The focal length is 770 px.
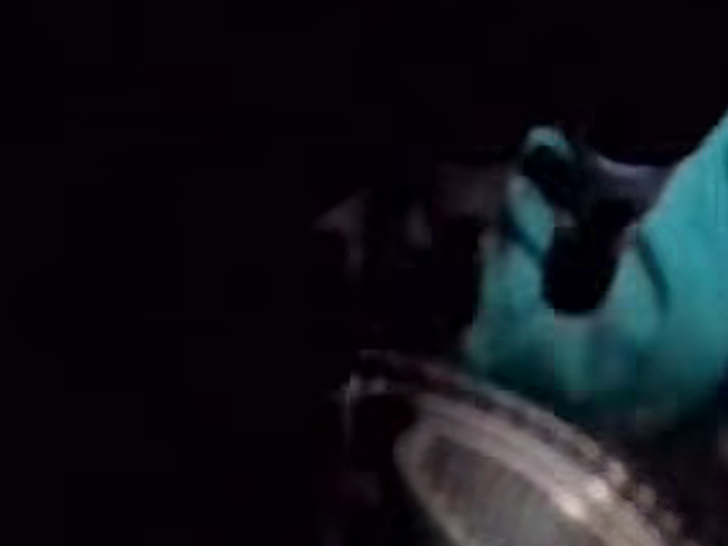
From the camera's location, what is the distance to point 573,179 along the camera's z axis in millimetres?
107

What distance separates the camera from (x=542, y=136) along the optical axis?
0.10 m

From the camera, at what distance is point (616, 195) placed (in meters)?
0.12

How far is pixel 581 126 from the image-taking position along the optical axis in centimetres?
7.9
